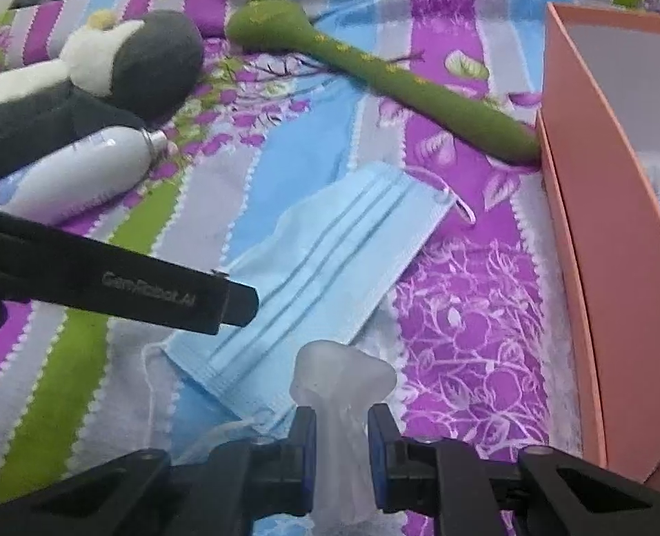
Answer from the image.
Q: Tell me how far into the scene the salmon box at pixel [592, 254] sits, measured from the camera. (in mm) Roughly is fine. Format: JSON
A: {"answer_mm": 215}
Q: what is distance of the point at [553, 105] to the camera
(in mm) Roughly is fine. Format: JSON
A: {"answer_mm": 305}
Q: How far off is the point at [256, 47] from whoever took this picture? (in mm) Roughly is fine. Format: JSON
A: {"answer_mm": 577}
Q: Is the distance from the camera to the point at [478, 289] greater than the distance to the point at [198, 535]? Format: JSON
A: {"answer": true}
